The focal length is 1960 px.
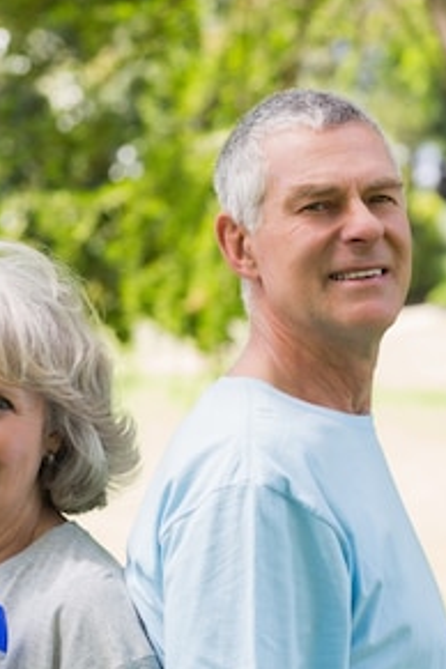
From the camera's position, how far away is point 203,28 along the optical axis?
8196mm

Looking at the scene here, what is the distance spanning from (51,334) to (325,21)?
6056mm

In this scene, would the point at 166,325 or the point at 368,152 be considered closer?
the point at 368,152

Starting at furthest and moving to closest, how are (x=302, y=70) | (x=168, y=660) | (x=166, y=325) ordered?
(x=302, y=70), (x=166, y=325), (x=168, y=660)

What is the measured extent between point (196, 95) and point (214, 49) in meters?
0.87

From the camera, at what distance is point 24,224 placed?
24.3 ft

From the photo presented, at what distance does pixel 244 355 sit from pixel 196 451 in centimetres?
20

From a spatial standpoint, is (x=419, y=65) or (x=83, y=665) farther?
(x=419, y=65)

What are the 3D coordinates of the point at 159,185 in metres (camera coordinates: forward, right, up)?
(7.04, -0.23, 0.53)

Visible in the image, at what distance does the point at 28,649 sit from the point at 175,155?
4896mm

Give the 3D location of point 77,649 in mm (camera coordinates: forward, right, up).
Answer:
(2138, -161, -347)

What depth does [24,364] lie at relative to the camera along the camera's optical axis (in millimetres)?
2262

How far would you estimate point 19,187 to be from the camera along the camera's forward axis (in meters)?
8.00

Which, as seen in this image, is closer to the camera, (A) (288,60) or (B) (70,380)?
(B) (70,380)

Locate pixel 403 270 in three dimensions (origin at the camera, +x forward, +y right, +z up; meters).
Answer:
(2.29, 0.21, 0.08)

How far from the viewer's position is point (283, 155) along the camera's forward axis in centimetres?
226

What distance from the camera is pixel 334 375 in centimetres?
228

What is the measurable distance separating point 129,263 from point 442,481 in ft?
52.4

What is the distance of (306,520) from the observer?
208cm

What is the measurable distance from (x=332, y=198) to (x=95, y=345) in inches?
13.8

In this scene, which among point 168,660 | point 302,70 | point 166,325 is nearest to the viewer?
point 168,660

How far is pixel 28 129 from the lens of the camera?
26.4ft

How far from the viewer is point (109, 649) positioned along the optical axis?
213cm
